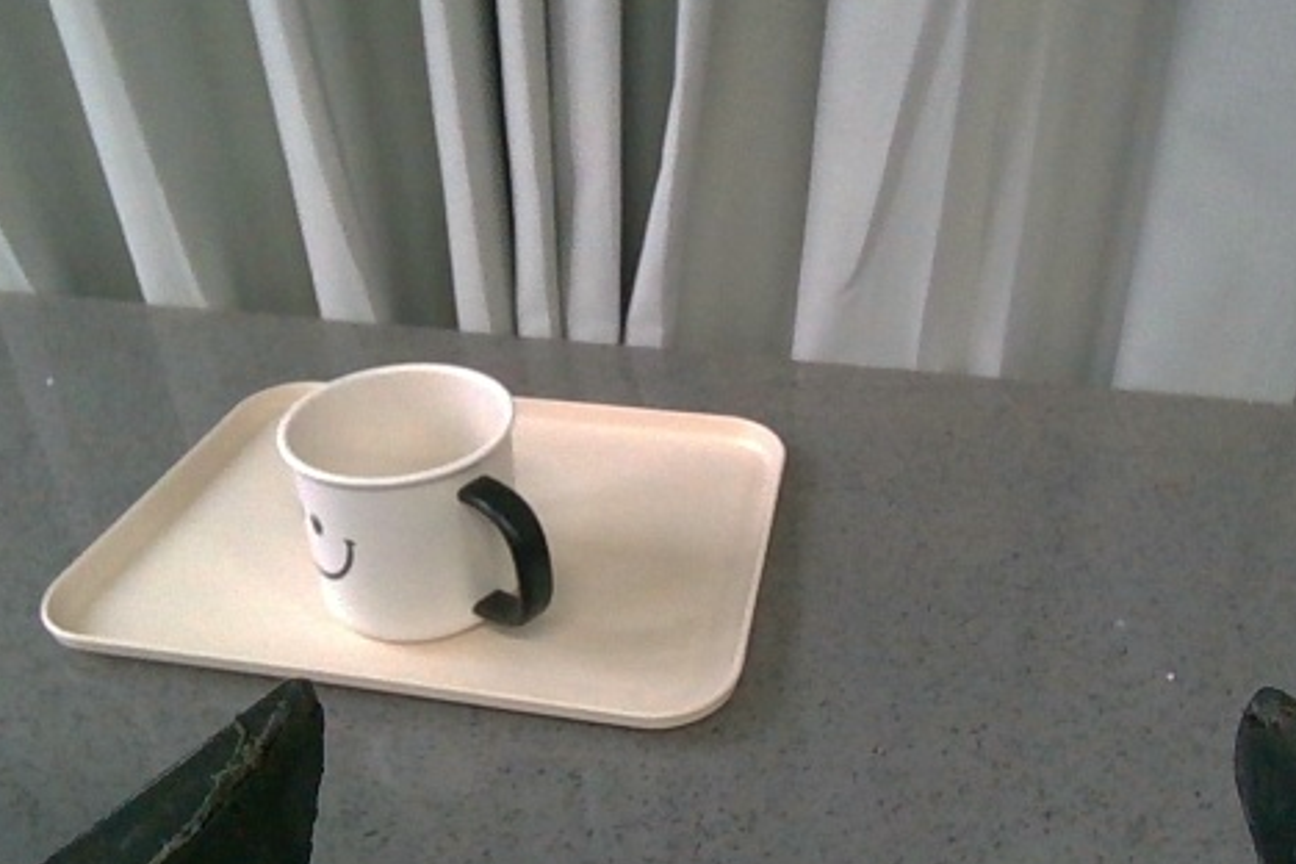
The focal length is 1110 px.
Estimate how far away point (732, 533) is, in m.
0.533
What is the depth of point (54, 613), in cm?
47.4
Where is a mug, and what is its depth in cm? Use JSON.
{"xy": [427, 546], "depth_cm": 42.9}
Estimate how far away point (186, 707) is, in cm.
43.7
